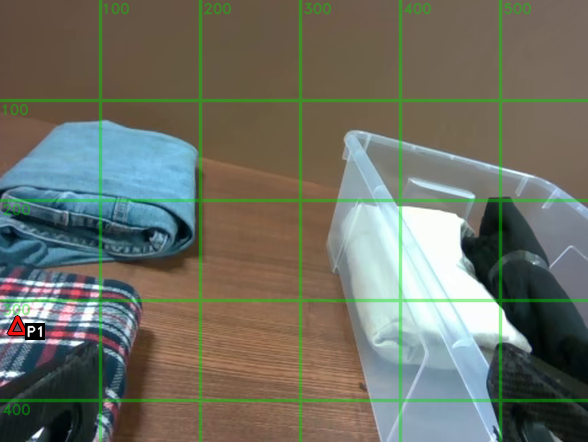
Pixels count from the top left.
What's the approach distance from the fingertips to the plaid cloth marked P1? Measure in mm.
Along where the gripper points, the separation between its tips and the plaid cloth marked P1 is 103 millimetres.
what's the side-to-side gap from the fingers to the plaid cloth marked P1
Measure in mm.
The arm's lateral step to align the jaws with the plaid cloth marked P1 is 160 millimetres left.
